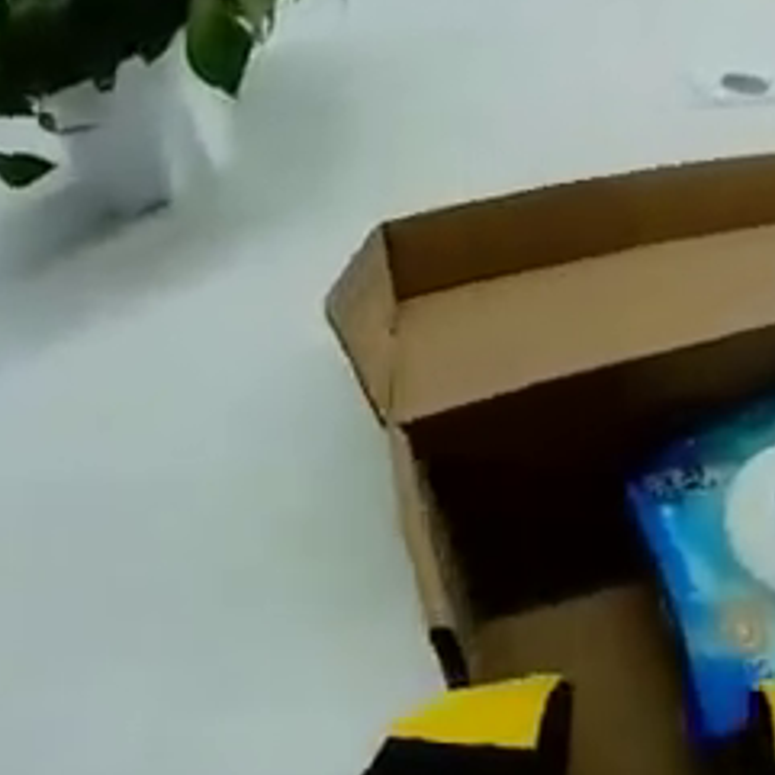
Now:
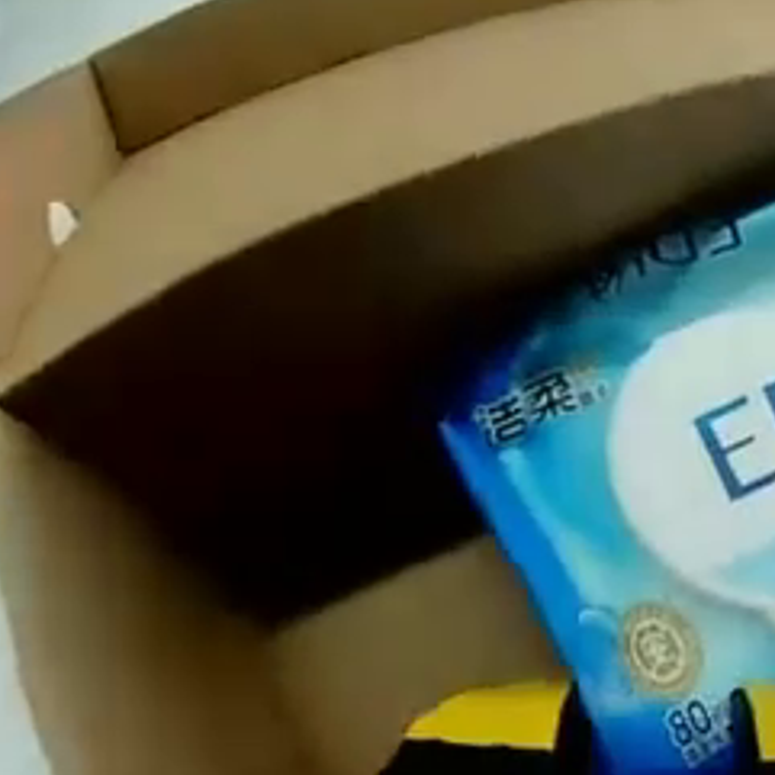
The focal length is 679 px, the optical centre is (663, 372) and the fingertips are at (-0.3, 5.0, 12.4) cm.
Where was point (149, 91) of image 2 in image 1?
[424, 258]
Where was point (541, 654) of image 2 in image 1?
[667, 624]
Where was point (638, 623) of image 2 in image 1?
[730, 610]
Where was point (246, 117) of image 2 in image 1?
[495, 291]
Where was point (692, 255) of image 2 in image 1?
out of view
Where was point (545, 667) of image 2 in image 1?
[667, 631]
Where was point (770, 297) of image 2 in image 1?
out of view
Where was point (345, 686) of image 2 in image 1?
[530, 656]
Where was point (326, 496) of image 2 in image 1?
[548, 530]
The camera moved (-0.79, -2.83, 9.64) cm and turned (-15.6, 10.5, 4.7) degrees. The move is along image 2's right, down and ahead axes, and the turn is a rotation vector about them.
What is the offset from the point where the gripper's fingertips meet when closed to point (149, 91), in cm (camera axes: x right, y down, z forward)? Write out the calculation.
Same point in image 1: (424, 258)
Lens distortion: too large to triangulate
Depth ≈ 15.7 cm
Right of the camera ≈ -16.5 cm
Down from the camera ≈ -9.0 cm
Offset = (right, down, depth) - fingertips = (-16.5, -9.0, 15.7) - (-0.3, 5.0, 12.4) = (-16.2, -14.0, 3.3) cm
Between the fingers? no
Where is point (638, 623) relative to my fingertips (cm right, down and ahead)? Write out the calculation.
Same point in image 1: (730, 610)
Lens distortion: small
With the camera's turn undone = (730, 610) rotated by (15.6, -10.5, -4.7) degrees = (615, 415)
Parallax in y = 415 - 623 = -208 px
Pixels from centre = 415 - 372 = 43 px
Depth = (focal length · move down - pixels from centre · move ahead) / parallax = (679 · (-2.83) - 43 · 9.64) / (-208) = (-1921.57 - 414.52) / (-208) = -2336.09 / (-208) = 11.2 cm
Right of the camera ≈ -0.4 cm
Down from the camera ≈ 4.3 cm
Offset = (right, down, depth) - fingertips = (-0.4, 4.3, 11.2) - (-0.3, 5.0, 12.4) = (-0.1, -0.7, -1.2) cm
Between the fingers? yes
